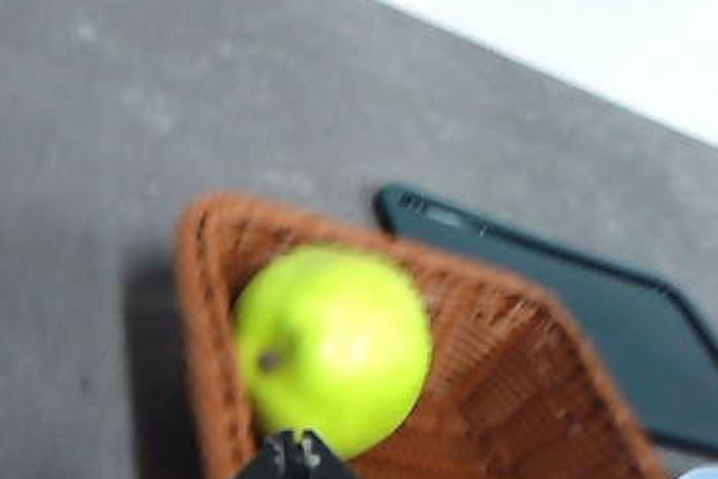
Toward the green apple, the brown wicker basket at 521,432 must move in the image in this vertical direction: up.
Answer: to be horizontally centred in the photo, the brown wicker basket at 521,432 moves left.
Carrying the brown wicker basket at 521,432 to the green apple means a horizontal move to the left in the frame.
